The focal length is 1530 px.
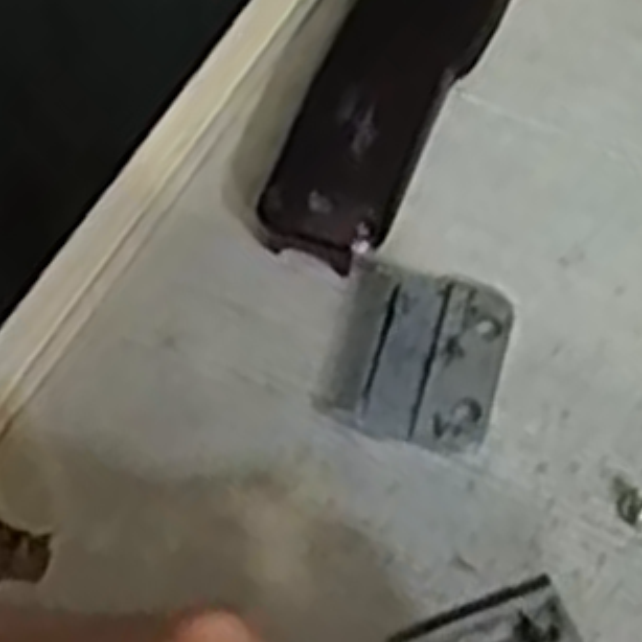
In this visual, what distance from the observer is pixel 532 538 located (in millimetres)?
356

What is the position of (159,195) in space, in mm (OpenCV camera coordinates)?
(-43, -33, 407)

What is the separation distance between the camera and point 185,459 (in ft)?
1.22

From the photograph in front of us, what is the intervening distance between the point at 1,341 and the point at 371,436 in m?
0.09

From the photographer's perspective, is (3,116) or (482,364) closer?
(482,364)

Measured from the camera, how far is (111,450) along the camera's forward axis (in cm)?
37.2

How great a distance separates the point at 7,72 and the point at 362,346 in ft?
1.29

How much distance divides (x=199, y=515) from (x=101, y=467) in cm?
2.8

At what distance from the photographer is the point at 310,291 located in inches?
15.54

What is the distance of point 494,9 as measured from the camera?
439 millimetres

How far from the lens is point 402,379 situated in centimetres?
37.6

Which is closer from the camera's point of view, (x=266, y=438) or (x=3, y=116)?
(x=266, y=438)

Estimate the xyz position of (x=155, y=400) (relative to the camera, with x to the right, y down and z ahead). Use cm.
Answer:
(-4.1, 2.0, 37.9)

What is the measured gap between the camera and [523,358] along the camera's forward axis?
381 millimetres

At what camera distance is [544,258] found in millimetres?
398

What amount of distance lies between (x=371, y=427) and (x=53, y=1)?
1.349ft

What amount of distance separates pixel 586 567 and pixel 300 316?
0.10 metres

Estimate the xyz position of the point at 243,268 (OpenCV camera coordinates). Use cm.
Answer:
(-2.0, -1.4, 40.0)

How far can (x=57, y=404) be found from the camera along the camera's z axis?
1.239ft

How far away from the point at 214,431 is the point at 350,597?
0.180 ft
